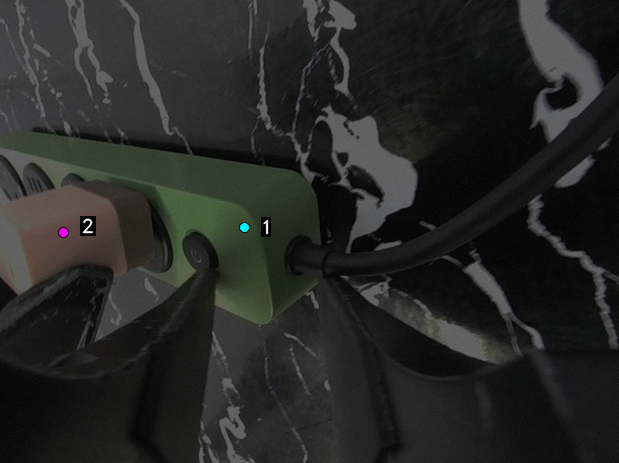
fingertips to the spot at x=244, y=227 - 29 millimetres.
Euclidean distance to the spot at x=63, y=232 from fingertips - 66 millimetres.
